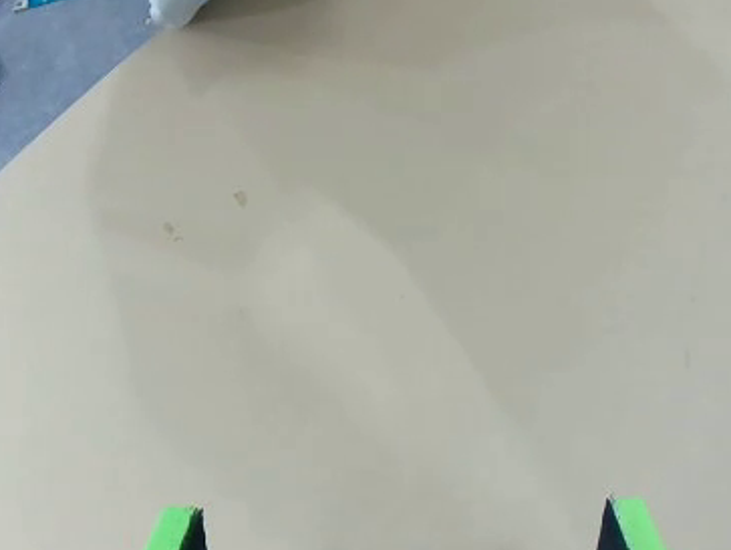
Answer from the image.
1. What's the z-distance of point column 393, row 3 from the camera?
51.7 centimeters
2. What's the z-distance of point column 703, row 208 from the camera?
41.7 centimeters
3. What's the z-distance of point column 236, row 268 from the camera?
48.6 centimeters
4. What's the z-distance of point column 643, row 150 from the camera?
43.8 centimeters
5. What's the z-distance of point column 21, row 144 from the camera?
174.4 centimeters
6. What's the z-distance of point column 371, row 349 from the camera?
44.6 centimeters
